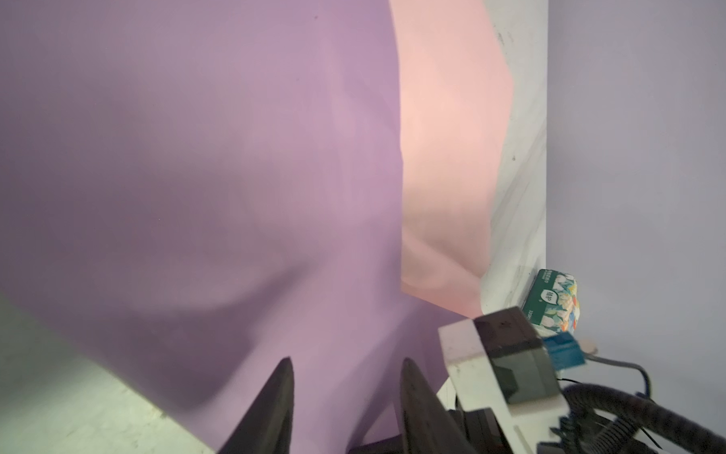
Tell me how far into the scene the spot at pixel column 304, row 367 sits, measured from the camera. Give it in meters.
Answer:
~0.159 m
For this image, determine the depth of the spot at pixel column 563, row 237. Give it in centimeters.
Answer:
~60.4 cm
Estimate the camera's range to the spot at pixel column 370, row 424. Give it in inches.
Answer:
~8.0 in
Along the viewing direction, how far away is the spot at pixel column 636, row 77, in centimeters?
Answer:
~48.4 cm
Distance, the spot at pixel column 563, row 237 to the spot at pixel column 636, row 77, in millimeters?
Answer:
~291 mm
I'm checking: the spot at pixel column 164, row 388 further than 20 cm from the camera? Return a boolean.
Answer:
false
